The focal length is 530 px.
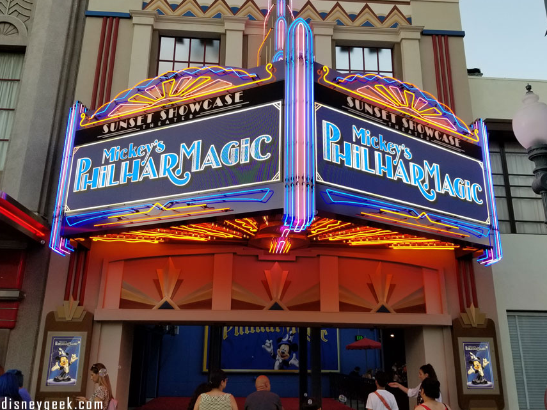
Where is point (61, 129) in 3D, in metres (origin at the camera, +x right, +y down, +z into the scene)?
(-5.02, -1.79, 12.65)

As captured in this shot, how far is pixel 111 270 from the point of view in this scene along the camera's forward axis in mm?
11692

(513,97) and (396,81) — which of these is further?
(513,97)

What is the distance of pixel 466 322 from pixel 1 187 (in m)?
10.7

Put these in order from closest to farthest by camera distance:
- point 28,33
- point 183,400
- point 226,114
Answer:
point 226,114, point 28,33, point 183,400

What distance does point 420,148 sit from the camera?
32.8 ft

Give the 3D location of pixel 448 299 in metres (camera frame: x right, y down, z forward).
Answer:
(3.95, 2.14, 12.03)

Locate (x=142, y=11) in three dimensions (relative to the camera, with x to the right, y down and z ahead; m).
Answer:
(-3.33, -4.94, 13.56)

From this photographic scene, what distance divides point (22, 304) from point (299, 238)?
5.99m

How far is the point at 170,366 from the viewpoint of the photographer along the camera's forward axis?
22.5 m

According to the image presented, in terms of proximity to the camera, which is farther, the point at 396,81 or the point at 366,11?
the point at 366,11

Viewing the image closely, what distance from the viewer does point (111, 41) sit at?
13456 millimetres

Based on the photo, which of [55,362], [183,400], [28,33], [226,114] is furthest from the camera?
[183,400]

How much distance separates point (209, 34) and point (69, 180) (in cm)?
588

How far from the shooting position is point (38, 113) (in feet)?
40.5

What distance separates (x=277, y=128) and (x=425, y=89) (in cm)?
657

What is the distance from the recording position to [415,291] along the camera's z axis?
39.7 ft

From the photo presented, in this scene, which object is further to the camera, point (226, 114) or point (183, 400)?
point (183, 400)

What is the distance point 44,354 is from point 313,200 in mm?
6806

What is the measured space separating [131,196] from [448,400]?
7.81 meters

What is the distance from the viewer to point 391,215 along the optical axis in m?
9.15

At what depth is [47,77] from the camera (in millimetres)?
12678

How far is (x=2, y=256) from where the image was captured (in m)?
11.4
